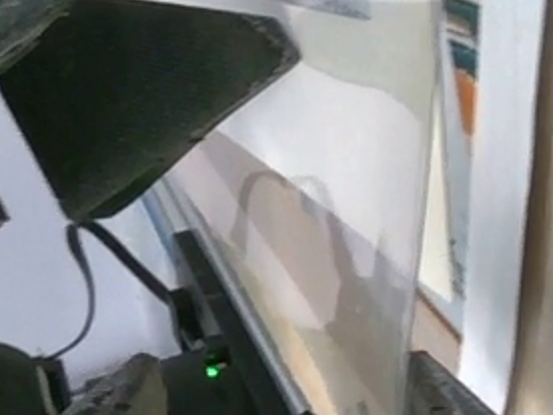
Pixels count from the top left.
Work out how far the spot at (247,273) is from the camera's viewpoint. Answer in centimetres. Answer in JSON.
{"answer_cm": 33.0}
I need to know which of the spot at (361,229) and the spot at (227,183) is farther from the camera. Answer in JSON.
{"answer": "spot at (227,183)"}
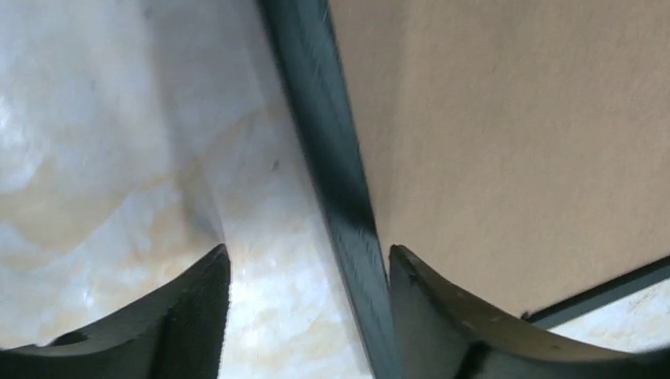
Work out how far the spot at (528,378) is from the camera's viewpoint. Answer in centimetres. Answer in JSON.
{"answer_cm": 5.6}
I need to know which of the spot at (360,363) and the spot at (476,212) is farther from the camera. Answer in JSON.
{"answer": "spot at (360,363)"}
